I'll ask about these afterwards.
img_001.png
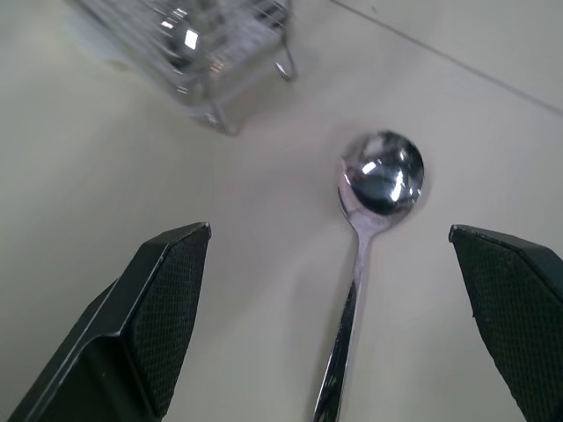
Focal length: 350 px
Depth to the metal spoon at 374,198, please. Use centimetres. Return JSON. {"result_cm": 17.4}
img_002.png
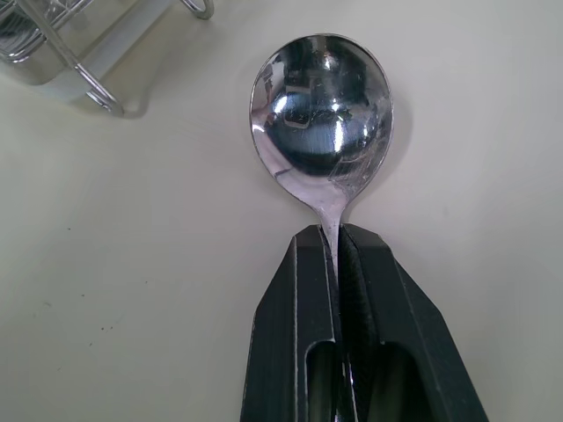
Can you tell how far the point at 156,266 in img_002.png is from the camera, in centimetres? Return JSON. {"result_cm": 10.1}
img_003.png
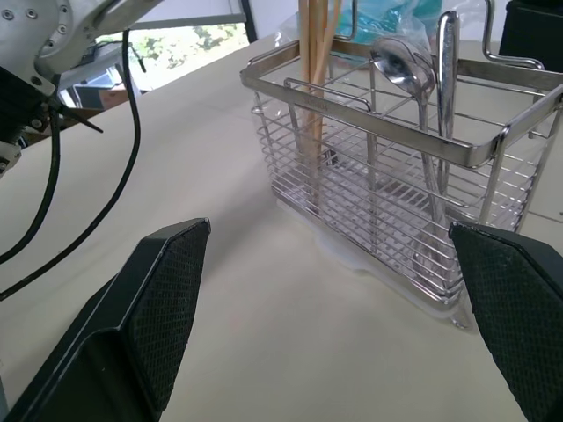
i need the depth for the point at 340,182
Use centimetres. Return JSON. {"result_cm": 28.5}
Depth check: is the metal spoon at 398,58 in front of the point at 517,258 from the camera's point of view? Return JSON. {"result": false}
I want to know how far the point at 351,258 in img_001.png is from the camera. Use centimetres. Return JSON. {"result_cm": 16.3}
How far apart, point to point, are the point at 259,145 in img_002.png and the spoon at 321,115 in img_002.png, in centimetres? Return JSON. {"result_cm": 2.0}
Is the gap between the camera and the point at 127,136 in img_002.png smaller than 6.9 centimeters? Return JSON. {"result": false}
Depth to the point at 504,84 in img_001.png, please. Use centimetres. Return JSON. {"result_cm": 22.0}
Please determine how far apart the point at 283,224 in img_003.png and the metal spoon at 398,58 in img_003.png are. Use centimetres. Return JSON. {"result_cm": 17.8}
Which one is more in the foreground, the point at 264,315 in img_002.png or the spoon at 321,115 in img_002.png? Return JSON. {"result": "point at 264,315 in img_002.png"}
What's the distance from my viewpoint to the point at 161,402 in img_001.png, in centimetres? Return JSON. {"result_cm": 6.6}
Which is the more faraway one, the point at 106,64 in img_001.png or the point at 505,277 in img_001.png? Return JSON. {"result": "point at 106,64 in img_001.png"}
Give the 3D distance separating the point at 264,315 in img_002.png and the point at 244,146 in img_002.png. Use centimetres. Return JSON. {"result_cm": 6.5}
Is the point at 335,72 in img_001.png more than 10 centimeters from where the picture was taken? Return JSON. {"result": true}
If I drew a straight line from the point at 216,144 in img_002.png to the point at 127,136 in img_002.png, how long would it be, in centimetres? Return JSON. {"result_cm": 3.0}
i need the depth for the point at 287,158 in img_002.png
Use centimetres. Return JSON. {"result_cm": 10.1}
